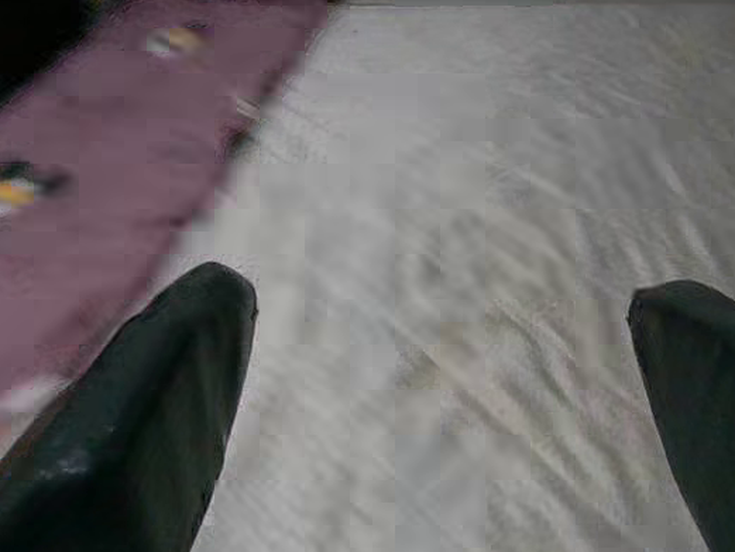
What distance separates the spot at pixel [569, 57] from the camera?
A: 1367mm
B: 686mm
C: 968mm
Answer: C
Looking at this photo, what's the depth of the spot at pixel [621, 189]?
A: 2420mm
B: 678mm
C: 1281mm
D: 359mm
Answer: B
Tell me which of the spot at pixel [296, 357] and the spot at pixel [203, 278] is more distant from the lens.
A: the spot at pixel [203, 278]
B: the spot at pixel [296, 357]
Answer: B
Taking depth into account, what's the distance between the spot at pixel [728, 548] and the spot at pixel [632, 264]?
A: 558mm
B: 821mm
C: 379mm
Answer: A
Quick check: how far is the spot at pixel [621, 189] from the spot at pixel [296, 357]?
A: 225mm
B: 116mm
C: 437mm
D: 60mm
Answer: C
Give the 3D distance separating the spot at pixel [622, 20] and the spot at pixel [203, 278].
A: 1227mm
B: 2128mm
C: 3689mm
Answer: A
